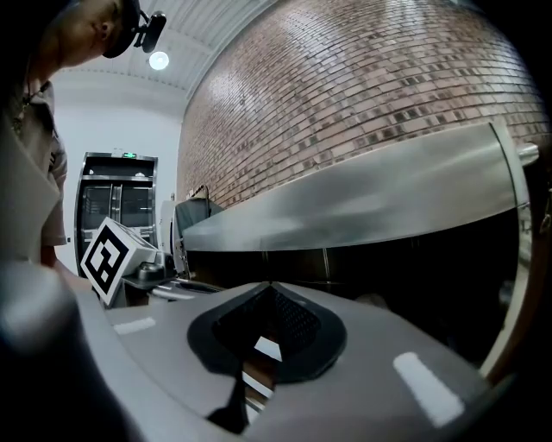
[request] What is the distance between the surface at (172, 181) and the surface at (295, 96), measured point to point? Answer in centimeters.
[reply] About 350.6 centimeters apart.
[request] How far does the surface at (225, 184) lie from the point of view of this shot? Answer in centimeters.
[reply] 120.1 centimeters.
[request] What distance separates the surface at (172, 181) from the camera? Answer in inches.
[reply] Estimated at 112.0 inches.
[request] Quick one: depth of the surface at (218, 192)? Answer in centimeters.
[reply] 129.8 centimeters, roughly.
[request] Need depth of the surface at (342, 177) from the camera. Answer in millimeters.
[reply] It's about 111 millimeters away.
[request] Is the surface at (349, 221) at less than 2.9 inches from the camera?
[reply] no
